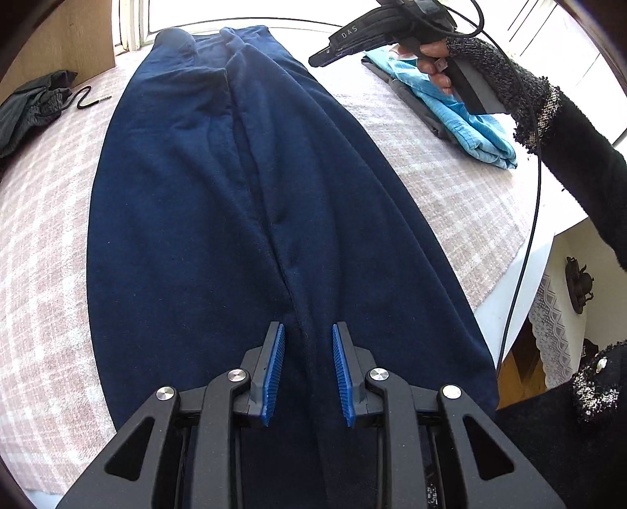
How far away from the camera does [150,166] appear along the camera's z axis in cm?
13.3

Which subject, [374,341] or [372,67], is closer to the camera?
[374,341]

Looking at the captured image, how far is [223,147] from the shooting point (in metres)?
0.152

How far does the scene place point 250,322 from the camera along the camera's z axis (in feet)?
0.383

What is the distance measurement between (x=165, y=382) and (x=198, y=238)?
80mm

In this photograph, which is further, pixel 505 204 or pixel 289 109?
pixel 505 204

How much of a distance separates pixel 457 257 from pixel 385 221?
93 millimetres

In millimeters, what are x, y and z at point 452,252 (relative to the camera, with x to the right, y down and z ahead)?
(124, -11, 185)

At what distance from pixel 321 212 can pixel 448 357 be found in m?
0.122

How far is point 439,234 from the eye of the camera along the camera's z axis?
18.8 centimetres

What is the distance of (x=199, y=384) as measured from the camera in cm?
9.9

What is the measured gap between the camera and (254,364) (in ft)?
0.274

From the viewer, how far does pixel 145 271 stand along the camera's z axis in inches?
4.36

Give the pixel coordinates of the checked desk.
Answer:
(43, 243)

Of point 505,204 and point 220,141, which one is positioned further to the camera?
point 505,204

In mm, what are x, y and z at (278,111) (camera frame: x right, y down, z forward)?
(-26, -125, 166)

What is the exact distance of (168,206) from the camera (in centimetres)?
12.7

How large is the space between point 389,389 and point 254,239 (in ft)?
0.329
